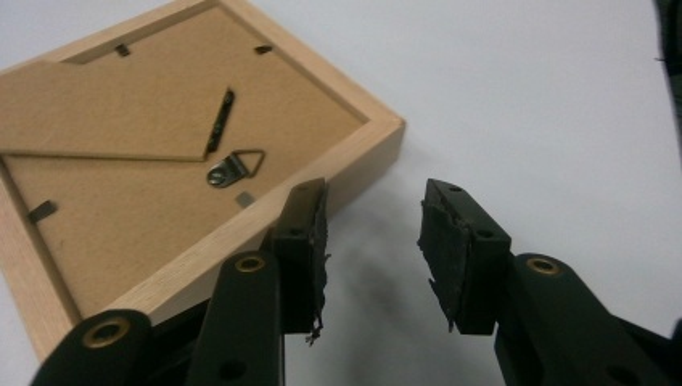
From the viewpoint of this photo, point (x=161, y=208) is 11.0 cm away.
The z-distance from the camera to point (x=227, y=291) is 6.0 cm.
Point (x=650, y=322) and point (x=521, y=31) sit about 16.0 cm from each other.
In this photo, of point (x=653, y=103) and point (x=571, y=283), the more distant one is point (x=653, y=103).
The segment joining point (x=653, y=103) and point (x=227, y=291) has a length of 21.8 cm.
